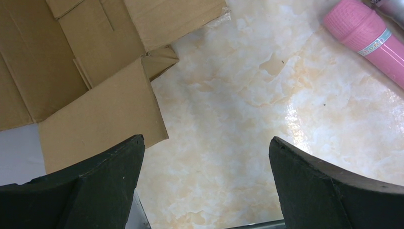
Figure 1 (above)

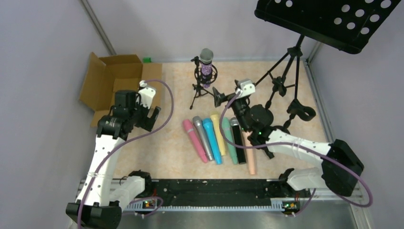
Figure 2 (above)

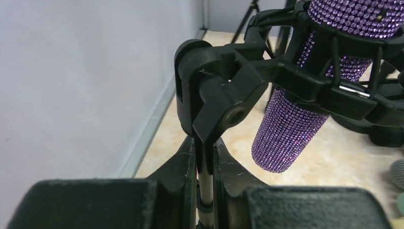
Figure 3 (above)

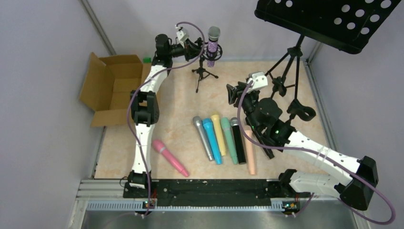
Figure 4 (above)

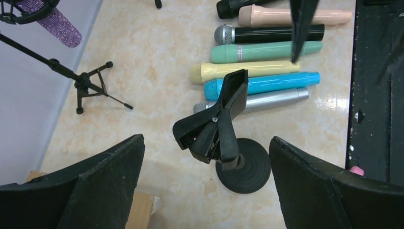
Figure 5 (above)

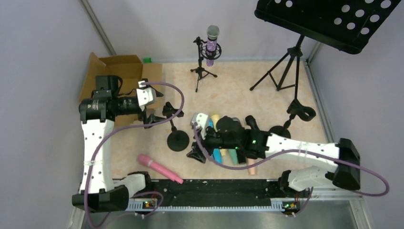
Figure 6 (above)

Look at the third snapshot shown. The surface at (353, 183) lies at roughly 348 mm from the camera.
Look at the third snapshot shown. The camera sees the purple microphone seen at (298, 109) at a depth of 125 mm.
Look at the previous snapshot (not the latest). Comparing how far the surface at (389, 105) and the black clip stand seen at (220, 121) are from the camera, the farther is the surface at (389, 105).
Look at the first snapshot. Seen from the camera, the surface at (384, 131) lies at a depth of 292 mm.
